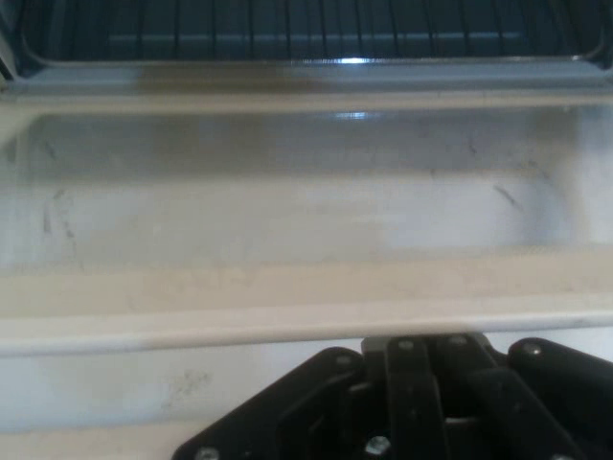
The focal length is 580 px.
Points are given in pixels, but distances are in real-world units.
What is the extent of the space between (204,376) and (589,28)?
34.1cm

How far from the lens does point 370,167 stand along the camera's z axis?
15.65 inches

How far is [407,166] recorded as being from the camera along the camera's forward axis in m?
0.40

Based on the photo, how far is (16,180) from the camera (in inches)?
14.86

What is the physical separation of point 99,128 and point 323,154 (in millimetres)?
154

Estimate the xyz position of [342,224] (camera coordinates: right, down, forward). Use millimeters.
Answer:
(23, -3, 378)

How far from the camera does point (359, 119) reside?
1.358ft

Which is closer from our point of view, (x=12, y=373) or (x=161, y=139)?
(x=12, y=373)

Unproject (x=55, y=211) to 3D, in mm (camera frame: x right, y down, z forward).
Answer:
(-160, -11, 370)

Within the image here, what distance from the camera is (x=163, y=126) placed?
0.40 meters

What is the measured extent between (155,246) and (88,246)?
1.59 inches

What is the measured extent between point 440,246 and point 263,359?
133mm

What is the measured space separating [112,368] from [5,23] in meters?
0.21

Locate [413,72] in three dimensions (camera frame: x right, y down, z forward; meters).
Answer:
(0.071, -0.105, 0.390)

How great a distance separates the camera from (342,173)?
1.293 feet

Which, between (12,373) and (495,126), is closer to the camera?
(12,373)

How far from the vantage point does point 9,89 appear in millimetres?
349

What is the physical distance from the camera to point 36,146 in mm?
390

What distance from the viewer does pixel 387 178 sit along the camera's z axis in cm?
39.4

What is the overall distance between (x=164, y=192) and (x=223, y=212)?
42mm
